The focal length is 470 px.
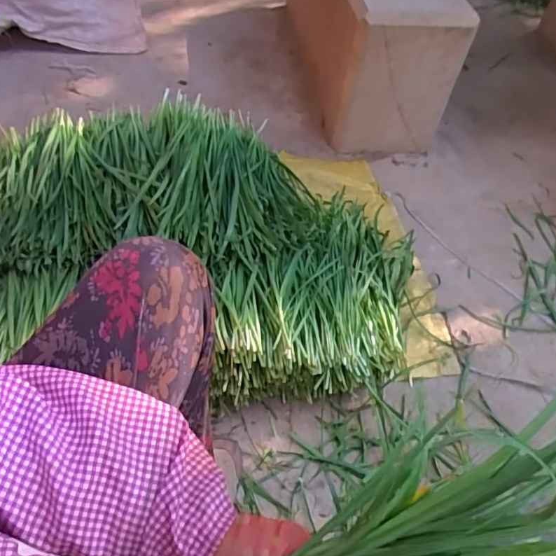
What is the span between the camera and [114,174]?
2.561 feet

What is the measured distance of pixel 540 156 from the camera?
1.19 meters

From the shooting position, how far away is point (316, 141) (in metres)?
1.16

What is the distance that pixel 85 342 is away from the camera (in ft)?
1.32

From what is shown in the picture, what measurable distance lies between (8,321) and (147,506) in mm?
405

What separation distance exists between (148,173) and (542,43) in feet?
3.95

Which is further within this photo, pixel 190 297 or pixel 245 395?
pixel 245 395

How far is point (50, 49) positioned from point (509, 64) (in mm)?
1254

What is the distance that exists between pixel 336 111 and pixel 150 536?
0.97 metres

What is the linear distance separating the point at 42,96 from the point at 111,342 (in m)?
0.95

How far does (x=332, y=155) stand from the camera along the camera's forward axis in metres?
1.13

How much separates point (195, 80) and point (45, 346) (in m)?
0.98

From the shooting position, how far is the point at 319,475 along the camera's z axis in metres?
0.70

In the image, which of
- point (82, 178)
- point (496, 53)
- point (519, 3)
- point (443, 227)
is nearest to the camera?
point (82, 178)

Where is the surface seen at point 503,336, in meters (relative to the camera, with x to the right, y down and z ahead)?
(0.406, 0.106, 0.872)

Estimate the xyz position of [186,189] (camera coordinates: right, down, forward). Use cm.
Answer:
(-15.2, -14.6, 78.1)

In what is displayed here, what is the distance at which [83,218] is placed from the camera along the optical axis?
0.74 metres

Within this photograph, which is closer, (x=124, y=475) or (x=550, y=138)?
(x=124, y=475)

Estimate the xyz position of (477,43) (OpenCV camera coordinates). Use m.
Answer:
(0.584, -0.688, 1.442)

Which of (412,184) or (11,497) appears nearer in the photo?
(11,497)

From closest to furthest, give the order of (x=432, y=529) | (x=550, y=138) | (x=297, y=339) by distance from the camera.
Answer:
1. (x=432, y=529)
2. (x=297, y=339)
3. (x=550, y=138)

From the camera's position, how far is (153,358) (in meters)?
0.41

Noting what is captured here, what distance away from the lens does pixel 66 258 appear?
0.71 metres
